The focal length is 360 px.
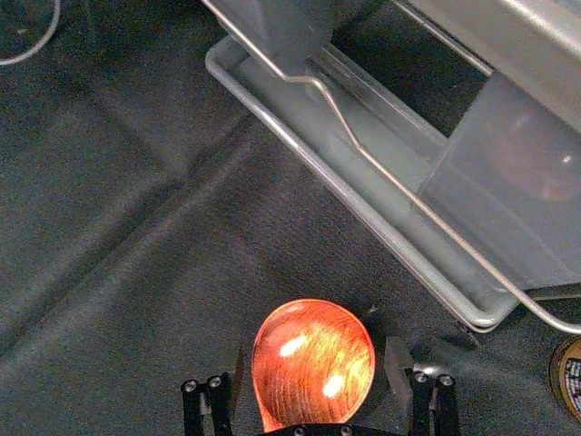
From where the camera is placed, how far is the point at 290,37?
171 millimetres

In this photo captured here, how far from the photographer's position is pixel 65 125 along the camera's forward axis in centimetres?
25.7

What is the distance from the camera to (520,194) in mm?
103

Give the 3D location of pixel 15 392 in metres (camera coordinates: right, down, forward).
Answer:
(-0.166, 0.105, 0.215)

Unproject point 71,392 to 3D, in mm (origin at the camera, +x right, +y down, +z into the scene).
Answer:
(-130, 104, 211)

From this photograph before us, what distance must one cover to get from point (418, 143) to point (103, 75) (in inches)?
9.05

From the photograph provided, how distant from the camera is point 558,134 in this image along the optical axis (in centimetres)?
7.8

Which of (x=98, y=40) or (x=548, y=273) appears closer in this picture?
(x=548, y=273)

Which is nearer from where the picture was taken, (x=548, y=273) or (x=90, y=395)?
(x=548, y=273)

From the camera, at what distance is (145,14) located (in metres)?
0.273

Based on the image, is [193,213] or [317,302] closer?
[317,302]

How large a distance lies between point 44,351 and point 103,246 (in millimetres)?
72

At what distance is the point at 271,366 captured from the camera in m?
0.182

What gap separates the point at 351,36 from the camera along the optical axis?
0.819 ft

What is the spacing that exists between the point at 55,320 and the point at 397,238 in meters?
0.216

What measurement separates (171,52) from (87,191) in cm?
11.8

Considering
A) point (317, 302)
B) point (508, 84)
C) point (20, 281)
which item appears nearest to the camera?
point (508, 84)

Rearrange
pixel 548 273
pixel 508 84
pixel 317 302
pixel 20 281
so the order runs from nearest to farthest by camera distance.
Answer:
pixel 508 84 → pixel 548 273 → pixel 317 302 → pixel 20 281

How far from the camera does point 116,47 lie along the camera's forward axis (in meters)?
0.268

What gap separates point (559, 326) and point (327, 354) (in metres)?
0.100

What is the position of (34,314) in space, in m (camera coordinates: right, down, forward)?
(-0.164, 0.062, 0.228)

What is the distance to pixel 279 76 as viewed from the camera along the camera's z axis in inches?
6.03

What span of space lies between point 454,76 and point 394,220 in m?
0.111
